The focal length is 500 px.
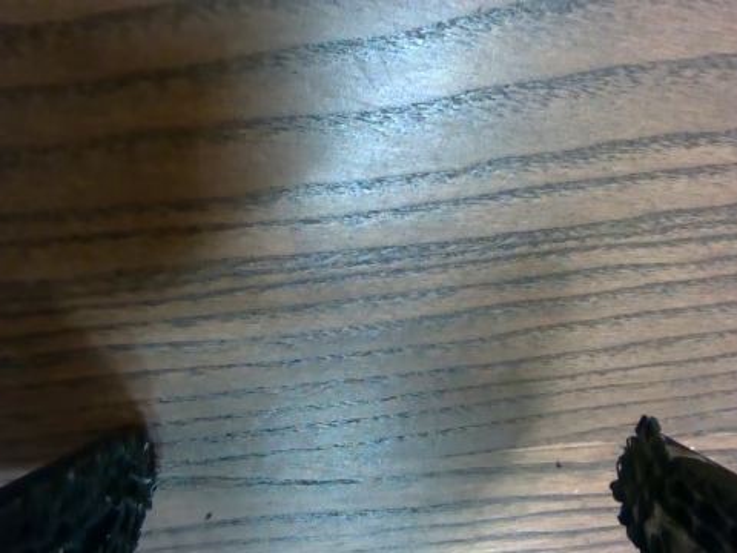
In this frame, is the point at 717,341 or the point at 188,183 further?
the point at 717,341

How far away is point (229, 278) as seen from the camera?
3.63 inches

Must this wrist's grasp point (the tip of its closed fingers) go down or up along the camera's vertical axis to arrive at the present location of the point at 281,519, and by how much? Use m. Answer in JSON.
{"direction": "down", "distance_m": 0.020}

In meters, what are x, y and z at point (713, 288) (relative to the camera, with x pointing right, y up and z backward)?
(0.085, -0.003, -0.118)

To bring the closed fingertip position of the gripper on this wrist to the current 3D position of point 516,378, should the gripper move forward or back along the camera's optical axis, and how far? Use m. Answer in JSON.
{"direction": "forward", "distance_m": 0.019}

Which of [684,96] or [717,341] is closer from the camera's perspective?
[684,96]

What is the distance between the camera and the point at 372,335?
10.2 centimetres

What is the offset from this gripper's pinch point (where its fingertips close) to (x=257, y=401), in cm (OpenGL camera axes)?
(-2.6, 0.9, -0.6)

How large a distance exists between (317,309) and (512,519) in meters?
0.080

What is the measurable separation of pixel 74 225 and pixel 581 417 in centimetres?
11.7

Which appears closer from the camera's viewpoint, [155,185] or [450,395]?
[155,185]

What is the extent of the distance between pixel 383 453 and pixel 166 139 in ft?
0.255

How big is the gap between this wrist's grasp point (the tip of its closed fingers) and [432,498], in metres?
0.034

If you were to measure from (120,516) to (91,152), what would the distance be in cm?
6.2

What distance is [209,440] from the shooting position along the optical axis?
0.334 ft

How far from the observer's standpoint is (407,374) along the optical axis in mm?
107

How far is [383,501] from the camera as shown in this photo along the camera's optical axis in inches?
4.59

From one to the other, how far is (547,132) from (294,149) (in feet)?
0.162

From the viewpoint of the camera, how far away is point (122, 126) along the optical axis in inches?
3.19

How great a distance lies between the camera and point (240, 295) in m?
0.094

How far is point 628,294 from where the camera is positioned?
11.3 centimetres

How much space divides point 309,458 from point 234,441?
0.017 m

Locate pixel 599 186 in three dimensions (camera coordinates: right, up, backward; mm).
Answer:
(49, 19, -103)

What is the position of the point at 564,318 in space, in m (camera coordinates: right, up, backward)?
(0.045, -0.010, -0.112)

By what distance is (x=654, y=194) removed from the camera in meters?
0.106
